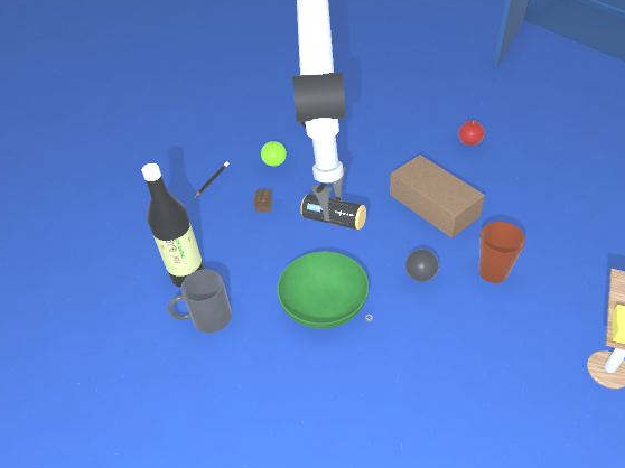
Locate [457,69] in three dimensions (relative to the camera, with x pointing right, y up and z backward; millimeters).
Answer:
(454, 514, -1734)

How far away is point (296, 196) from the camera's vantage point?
1.382m

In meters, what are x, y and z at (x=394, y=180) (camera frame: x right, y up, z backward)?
(0.195, 0.126, -1.317)

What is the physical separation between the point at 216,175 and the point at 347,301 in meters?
0.524

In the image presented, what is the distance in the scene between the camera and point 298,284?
117.1 cm

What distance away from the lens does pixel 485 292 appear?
45.19 inches

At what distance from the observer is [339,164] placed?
3.628 feet

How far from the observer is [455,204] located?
1229 mm

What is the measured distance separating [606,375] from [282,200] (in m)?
0.791

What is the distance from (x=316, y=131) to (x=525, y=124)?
77.5cm

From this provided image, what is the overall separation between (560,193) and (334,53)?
88.8 centimetres

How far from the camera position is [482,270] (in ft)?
3.798

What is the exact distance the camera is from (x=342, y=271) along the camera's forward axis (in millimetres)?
1176

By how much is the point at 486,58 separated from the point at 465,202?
2.487 ft

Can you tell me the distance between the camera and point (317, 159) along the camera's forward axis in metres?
1.083

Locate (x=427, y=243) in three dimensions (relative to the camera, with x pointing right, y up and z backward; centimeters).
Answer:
(25.9, -2.1, -125.0)

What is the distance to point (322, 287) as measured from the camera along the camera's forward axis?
1.179m
